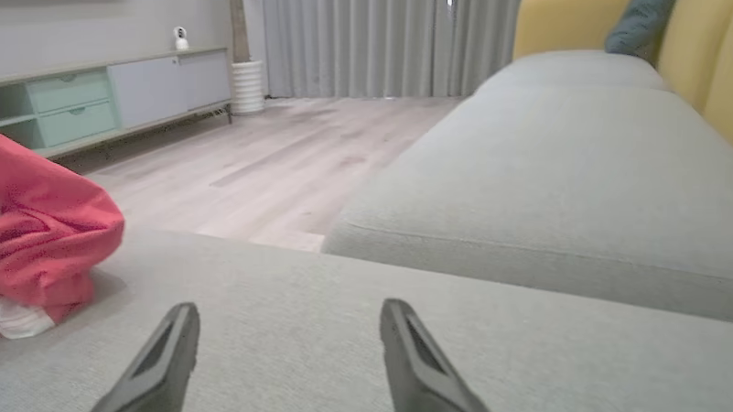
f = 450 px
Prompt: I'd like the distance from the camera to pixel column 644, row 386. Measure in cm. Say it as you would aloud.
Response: twenty-six centimetres

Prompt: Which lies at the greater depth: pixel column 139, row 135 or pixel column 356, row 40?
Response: pixel column 356, row 40

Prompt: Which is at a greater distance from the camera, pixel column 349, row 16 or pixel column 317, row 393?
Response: pixel column 349, row 16

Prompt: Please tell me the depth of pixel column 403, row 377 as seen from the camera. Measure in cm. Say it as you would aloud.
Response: nine centimetres

